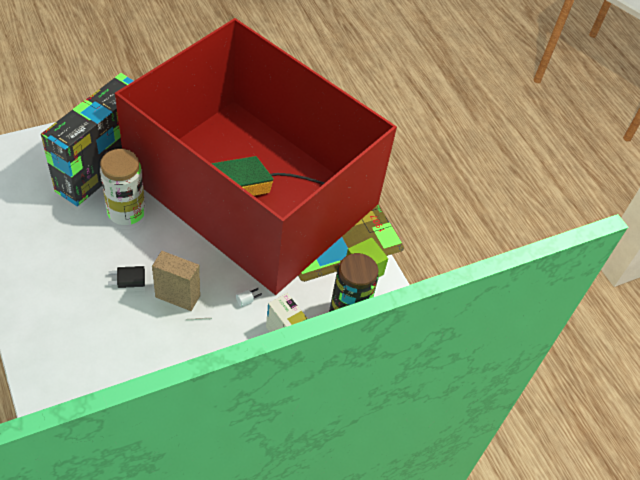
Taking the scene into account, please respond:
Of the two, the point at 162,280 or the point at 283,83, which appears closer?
the point at 162,280

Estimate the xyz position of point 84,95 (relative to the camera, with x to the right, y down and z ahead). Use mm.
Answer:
(-777, -477, 2784)

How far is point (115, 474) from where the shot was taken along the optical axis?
0.902 m

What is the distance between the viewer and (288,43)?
3031 mm

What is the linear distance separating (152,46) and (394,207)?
1.054 m

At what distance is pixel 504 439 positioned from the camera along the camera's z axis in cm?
219.6

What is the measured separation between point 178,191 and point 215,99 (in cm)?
28.6

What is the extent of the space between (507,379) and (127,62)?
2.078 meters

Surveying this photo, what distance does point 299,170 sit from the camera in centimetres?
170.0

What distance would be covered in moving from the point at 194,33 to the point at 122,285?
5.686ft

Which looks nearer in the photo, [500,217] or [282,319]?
[282,319]

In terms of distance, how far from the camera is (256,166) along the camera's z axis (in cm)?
164.1

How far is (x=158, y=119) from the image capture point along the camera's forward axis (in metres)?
1.621

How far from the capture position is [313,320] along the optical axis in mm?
855

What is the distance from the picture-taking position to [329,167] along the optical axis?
170.2cm

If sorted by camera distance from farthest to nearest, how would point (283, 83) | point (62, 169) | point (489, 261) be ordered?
point (283, 83)
point (62, 169)
point (489, 261)

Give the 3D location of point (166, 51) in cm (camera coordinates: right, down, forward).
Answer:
(-53.6, -65.8, 294.6)
